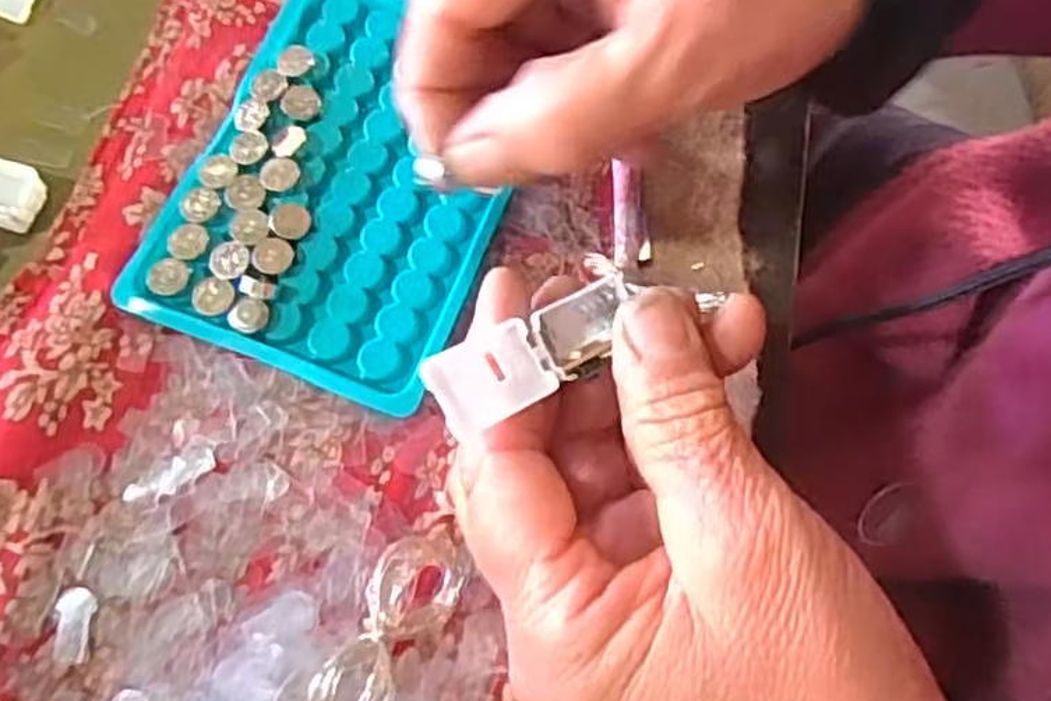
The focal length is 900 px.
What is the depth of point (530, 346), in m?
0.207
